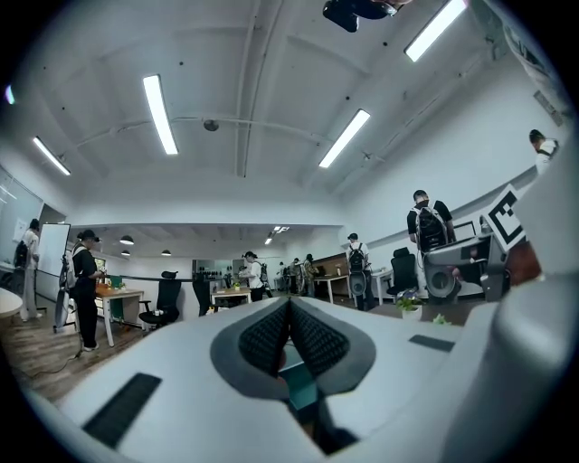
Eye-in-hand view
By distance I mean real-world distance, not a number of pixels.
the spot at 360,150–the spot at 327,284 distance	4329 mm
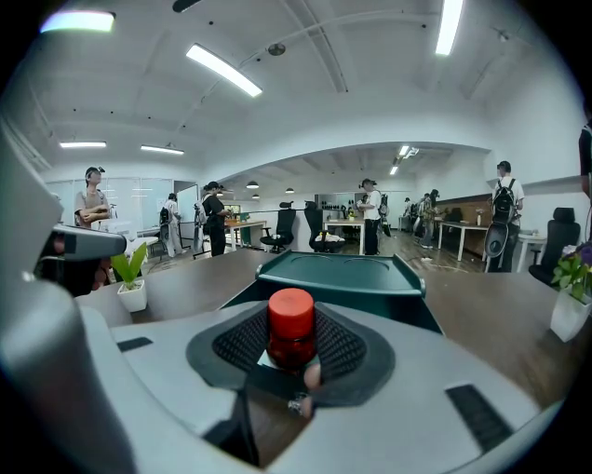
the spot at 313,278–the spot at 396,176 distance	6023 mm
